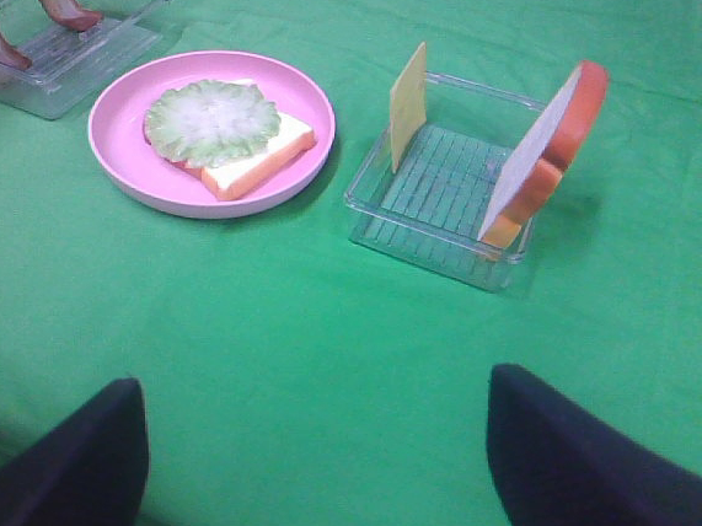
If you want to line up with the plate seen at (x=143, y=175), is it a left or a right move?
left
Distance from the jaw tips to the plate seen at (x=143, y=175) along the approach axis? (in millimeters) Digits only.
395
